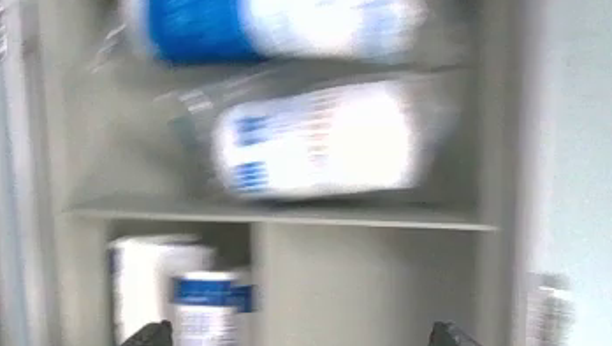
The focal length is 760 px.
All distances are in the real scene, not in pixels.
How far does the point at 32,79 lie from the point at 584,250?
220mm

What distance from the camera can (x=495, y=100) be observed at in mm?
205

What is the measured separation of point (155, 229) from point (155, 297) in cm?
2.4

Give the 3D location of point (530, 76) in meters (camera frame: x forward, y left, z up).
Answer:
(0.196, -0.057, 0.024)

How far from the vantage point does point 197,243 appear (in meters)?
0.258

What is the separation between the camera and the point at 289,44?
8.71 inches

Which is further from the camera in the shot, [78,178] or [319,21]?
[78,178]

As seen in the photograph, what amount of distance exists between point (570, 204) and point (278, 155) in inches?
5.81

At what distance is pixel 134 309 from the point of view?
25.5cm

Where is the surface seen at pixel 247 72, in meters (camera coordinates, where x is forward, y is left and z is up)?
(0.234, 0.018, 0.030)

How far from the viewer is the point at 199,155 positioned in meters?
0.256

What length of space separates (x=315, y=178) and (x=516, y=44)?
65mm

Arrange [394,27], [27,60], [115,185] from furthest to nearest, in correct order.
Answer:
1. [115,185]
2. [27,60]
3. [394,27]

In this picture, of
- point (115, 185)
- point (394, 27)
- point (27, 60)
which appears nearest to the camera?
point (394, 27)

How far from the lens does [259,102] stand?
227mm

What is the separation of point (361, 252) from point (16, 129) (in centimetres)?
11.5

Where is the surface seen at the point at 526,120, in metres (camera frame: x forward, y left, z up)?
(0.197, -0.057, 0.013)

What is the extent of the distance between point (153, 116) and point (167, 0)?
0.049 meters

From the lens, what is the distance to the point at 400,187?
0.222 m

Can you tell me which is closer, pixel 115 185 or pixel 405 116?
pixel 405 116

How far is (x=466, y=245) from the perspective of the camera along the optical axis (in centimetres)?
23.1

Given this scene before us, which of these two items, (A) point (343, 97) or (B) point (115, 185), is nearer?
(A) point (343, 97)

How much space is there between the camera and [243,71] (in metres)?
0.235
